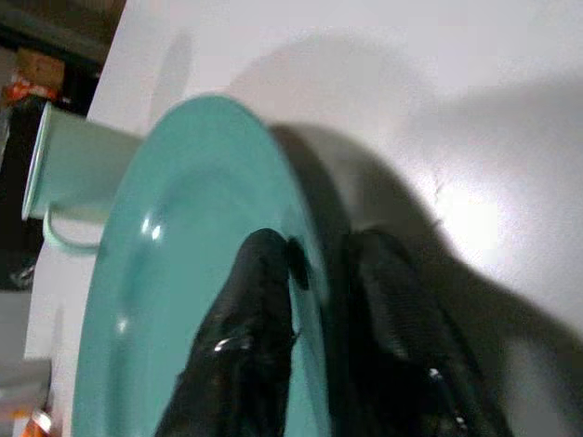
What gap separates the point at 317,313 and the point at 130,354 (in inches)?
6.79

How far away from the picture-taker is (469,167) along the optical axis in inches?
3.36

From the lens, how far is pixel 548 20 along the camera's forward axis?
0.08 metres

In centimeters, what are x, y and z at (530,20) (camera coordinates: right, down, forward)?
(5.0, -4.1, 7.8)

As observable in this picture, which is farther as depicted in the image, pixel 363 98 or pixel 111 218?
pixel 111 218

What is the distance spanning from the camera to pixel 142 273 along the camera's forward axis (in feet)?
0.70

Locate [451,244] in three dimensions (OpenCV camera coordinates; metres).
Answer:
(0.037, 0.006, 0.087)

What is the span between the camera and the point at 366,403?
6.8 cm

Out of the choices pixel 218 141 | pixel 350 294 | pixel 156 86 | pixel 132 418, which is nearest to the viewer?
pixel 350 294

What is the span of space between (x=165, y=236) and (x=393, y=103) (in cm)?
14.2

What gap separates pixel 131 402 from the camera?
0.667 feet

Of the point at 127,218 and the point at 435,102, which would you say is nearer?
the point at 435,102

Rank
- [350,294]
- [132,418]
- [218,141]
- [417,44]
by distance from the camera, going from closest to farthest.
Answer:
[350,294]
[417,44]
[218,141]
[132,418]

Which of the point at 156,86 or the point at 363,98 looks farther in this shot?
the point at 156,86

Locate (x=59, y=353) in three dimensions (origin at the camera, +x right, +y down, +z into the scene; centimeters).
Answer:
(-29.1, 17.0, 47.3)

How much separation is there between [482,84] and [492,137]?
13 millimetres

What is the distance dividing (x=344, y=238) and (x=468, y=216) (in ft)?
0.11

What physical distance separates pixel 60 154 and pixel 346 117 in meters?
0.20

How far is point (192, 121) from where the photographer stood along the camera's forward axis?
0.520 ft

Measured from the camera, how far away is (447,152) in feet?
0.29

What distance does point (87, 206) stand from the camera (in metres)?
0.25

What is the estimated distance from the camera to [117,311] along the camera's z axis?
21.9 cm

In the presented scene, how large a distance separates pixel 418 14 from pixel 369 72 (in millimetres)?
20
